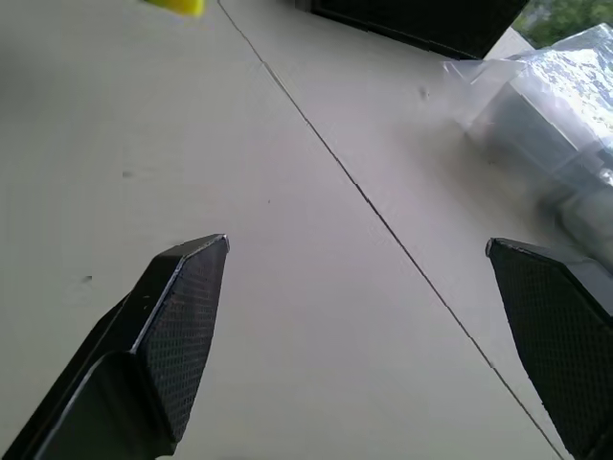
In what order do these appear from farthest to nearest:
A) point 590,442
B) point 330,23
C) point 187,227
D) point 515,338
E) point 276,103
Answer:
point 330,23 > point 276,103 > point 187,227 > point 515,338 > point 590,442

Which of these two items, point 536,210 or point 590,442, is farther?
point 536,210

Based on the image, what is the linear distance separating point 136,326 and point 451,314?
22.3 cm

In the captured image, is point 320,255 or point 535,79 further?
point 535,79

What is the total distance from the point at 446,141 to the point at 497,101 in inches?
2.19

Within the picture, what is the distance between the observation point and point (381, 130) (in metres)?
0.332

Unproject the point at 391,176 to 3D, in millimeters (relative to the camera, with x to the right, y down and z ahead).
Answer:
(71, -42, 300)

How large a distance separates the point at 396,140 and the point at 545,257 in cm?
27.2

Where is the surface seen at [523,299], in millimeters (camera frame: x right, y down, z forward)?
(50, 16, 85)

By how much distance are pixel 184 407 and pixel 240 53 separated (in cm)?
32.0

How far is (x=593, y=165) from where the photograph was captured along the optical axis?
29.7 centimetres

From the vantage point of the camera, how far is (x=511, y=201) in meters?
0.344

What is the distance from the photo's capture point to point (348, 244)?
247 mm

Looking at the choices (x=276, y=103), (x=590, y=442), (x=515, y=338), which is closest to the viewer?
(x=590, y=442)

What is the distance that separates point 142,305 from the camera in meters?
0.063

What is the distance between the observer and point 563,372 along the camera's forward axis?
0.071 metres

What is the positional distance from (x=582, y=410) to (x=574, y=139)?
0.311 m

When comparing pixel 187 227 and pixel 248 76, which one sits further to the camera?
pixel 248 76

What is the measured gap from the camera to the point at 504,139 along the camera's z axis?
13.73 inches

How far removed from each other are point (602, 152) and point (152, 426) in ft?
1.167

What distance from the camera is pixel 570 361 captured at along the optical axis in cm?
6.9

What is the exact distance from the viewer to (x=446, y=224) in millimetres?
293

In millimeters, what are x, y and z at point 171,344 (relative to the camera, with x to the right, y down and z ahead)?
(-23, 20, 67)
